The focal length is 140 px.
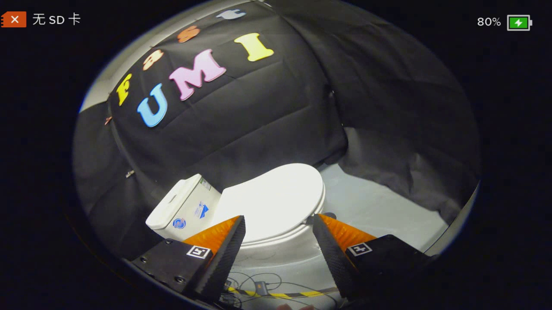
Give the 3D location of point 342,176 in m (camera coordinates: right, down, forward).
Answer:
(0.482, 0.171, 0.994)

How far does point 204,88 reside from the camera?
2.344ft

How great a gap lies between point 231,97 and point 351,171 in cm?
106.0

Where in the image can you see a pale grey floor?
[371,206]

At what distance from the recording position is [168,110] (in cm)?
71.8

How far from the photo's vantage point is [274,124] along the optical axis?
914 mm

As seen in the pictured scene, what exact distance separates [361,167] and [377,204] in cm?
39.7

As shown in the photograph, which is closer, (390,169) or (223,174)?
(390,169)

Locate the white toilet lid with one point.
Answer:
[276,202]

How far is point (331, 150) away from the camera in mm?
1090

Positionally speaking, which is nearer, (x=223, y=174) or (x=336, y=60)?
(x=336, y=60)

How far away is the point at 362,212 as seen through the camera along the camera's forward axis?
24.80 inches

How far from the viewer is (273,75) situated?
0.749m

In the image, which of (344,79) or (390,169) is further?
(390,169)

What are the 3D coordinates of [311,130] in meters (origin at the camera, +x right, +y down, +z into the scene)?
(0.229, -0.220, 0.974)

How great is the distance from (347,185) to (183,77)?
4.901 ft

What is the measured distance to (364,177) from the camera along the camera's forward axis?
34.75 inches

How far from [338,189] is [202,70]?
1361mm

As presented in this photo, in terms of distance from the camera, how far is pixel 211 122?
0.833 metres

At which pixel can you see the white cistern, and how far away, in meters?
(183,209), 0.387 meters
